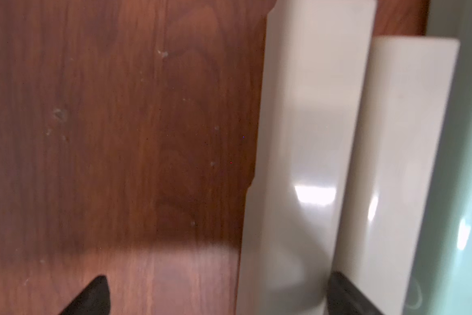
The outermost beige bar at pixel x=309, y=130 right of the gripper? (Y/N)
Y
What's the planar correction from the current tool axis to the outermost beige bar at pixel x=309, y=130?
2.5 cm right / 5.0 cm up
